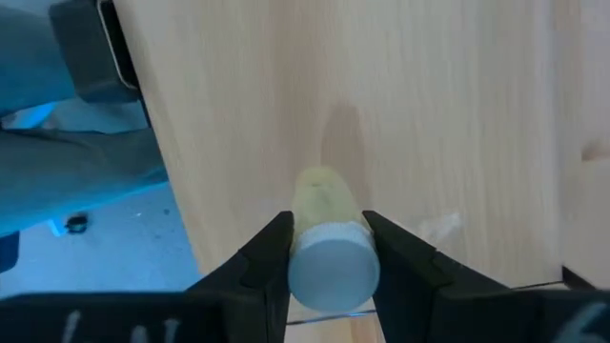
> How far off is the pale yellowish bottle @ 330,244 from whoever took this picture?
Around 79mm
> How far off is the spot at 409,212 from whoever took this picture?
Around 161mm
> How far off is the spot at 164,206 from whoever took this picture?
Around 1055mm
> How far off is the spot at 229,214 from whoever took this picture?
Around 169mm
> How far off is the spot at 310,22 from whoever took this picture?
Around 142mm
> How far off is the spot at 347,74 from whoever took this picture?
Around 147mm
> Pick the nearer of the spot at 286,190 and the spot at 30,236.
The spot at 286,190
